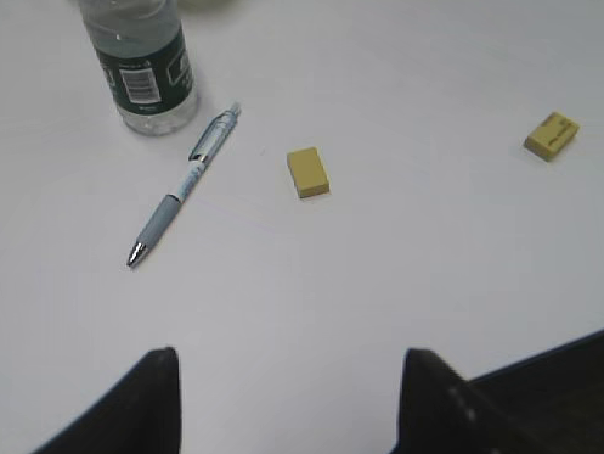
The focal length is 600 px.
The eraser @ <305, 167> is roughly 0.021 m across.
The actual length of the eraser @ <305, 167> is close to 0.034 m.
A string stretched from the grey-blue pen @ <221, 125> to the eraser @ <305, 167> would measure 0.075 m.
